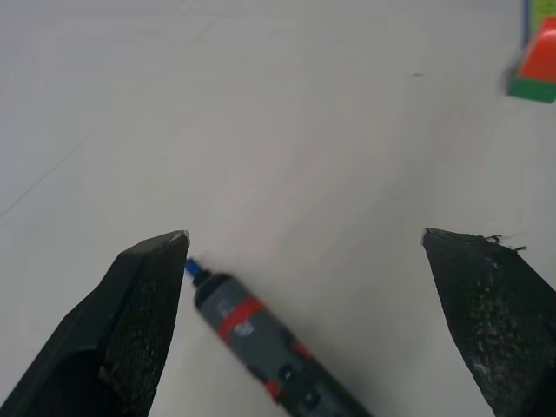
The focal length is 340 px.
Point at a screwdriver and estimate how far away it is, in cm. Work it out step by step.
Pixel: (261, 334)
Endpoints: (247, 368), (287, 329)
Span in pixels = sqrt((287 - 247)^2 + (368 - 329)^2) = 56 px
Physical span ≈ 2.9 cm
Distance from the camera = focal length * physical span / span in pixels = 340 * 2.9 / 56 = 17.6 cm
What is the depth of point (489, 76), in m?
0.278
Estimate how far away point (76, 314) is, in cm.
6.1
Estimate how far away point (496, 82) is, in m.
0.274
